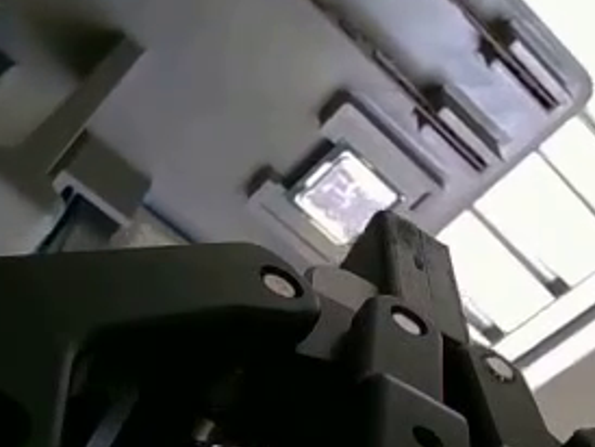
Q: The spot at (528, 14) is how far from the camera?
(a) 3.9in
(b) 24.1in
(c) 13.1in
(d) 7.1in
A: c
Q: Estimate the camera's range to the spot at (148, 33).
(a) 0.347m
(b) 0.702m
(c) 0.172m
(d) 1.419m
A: a
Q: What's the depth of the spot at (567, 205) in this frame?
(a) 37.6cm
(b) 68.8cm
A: a
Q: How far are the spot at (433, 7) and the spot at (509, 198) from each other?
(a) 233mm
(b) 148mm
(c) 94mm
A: c
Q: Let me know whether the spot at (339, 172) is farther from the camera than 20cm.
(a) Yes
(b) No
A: a
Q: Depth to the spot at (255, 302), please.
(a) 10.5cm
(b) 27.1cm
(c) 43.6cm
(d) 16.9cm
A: a
